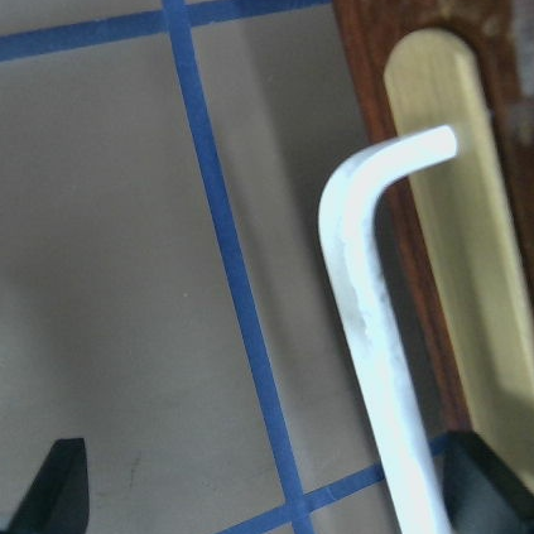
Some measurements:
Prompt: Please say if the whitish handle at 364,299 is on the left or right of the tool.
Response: Right

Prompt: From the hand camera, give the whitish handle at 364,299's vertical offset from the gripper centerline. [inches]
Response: Up by 1.9 inches

